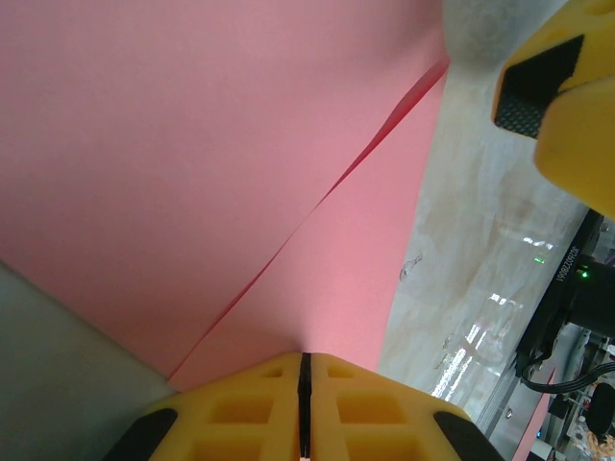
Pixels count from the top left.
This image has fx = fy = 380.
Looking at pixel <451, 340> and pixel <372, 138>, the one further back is pixel <451, 340>.
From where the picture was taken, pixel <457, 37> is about 10.3 cm away.
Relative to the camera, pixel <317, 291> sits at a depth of 9.1 cm.
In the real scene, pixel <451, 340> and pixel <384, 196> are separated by 11.0 cm, point to point.
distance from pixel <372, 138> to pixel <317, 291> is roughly 3.8 cm
